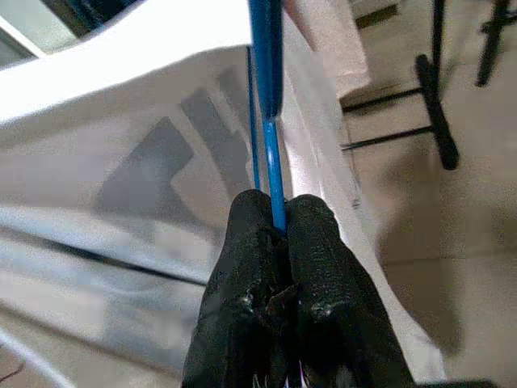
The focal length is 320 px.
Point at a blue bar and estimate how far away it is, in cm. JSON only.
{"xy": [270, 124], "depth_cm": 8.5}
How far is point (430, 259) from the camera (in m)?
0.80
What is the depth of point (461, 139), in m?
0.88
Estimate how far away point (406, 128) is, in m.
0.93
